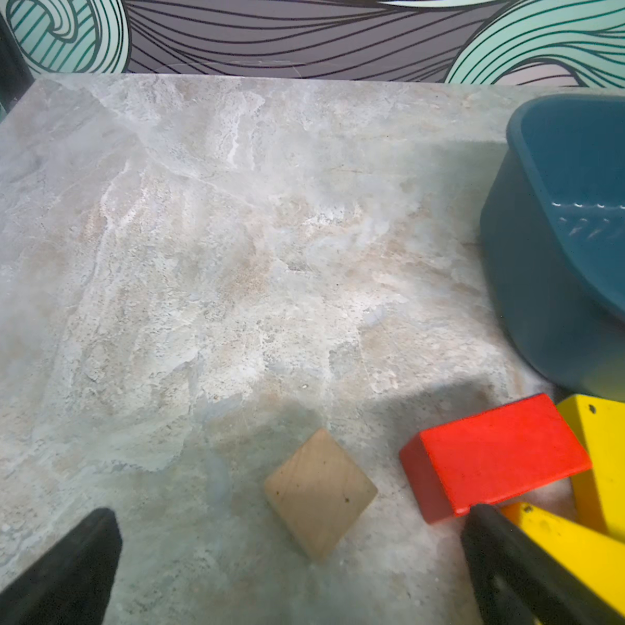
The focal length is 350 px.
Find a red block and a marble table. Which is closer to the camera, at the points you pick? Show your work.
Red block: pixel (496, 453), depth ≈ 12.5 cm
Marble table: pixel (133, 260), depth ≈ 20.6 cm
Depths: 12.5 < 20.6
Closer: red block
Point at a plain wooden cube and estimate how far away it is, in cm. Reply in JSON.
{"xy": [320, 492], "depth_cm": 11.7}
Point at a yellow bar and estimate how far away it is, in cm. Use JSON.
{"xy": [599, 568], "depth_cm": 10.8}
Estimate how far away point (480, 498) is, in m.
0.117
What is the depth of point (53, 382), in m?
0.166
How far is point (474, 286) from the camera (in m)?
0.200
